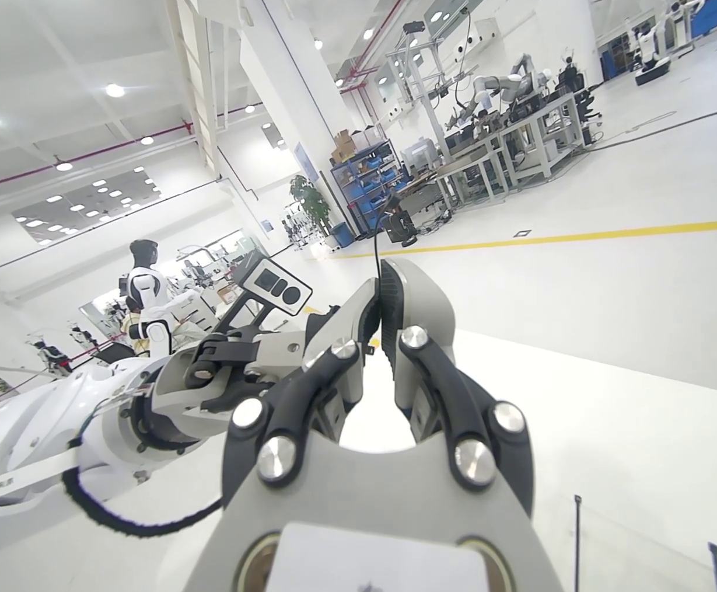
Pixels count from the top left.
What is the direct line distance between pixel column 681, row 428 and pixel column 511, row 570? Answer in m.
0.358 metres.
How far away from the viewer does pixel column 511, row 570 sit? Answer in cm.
4.7 centimetres.
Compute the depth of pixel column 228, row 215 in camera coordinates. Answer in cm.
669.1 centimetres.
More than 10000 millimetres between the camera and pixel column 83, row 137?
Nope.
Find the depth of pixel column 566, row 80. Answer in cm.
313.0 centimetres.
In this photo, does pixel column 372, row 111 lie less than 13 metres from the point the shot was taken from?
Yep.
